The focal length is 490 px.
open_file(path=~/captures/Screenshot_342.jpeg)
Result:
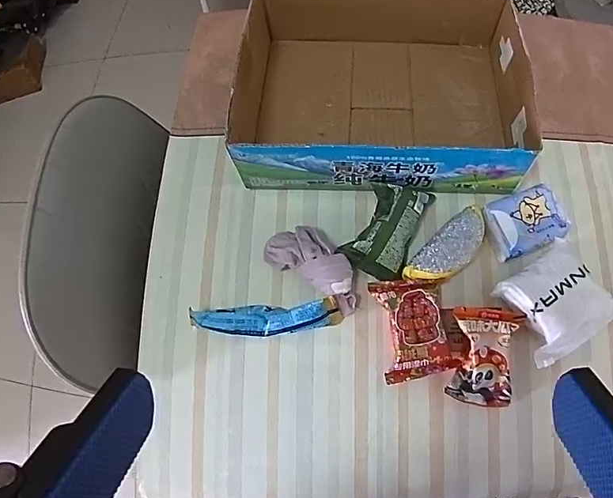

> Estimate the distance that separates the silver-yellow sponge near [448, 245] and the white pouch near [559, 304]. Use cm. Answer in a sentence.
The silver-yellow sponge near [448, 245] and the white pouch near [559, 304] are 13.7 cm apart.
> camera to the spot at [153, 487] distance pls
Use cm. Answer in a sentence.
The distance between the lens and the spot at [153, 487] is 48.3 cm.
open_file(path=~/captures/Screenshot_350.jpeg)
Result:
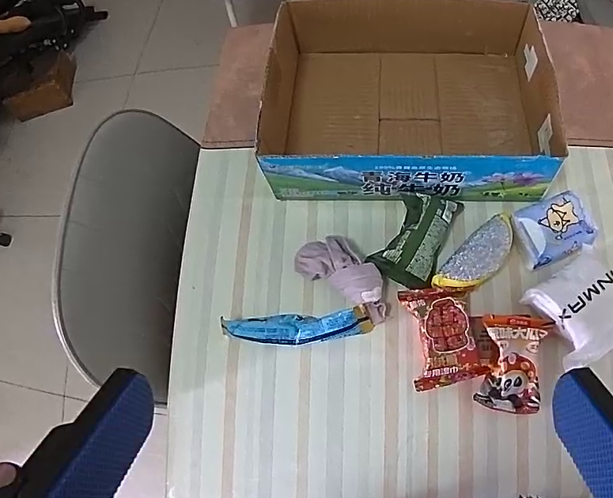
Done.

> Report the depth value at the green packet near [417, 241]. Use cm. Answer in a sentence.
From where the picture was taken, the green packet near [417, 241] is about 50.9 cm away.
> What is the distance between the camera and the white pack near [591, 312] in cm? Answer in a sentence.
In camera coordinates, the white pack near [591, 312] has a depth of 43.8 cm.
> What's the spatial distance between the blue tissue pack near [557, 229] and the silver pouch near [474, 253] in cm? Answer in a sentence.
Measured in 3D, the distance from the blue tissue pack near [557, 229] to the silver pouch near [474, 253] is 10.8 cm.
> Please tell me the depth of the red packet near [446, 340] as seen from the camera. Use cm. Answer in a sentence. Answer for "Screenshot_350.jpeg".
Measured from the camera, the red packet near [446, 340] is 48.0 cm away.
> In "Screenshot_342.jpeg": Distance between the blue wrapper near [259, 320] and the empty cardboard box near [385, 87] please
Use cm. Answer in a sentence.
Taking depth into account, the blue wrapper near [259, 320] and the empty cardboard box near [385, 87] are 34.1 cm apart.
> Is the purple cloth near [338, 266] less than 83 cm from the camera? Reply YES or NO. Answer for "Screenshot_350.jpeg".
YES
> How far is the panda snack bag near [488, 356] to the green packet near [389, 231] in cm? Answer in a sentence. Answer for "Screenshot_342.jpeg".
The estimated distance from the green packet near [389, 231] to the panda snack bag near [488, 356] is 16.9 cm.
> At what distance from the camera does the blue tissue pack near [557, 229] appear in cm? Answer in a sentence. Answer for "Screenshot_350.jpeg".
From where the picture was taken, the blue tissue pack near [557, 229] is about 50.4 cm away.
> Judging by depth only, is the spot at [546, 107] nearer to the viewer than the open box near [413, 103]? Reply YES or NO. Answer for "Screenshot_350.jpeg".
YES
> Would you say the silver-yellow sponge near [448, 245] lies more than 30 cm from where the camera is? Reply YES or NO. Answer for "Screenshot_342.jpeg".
YES
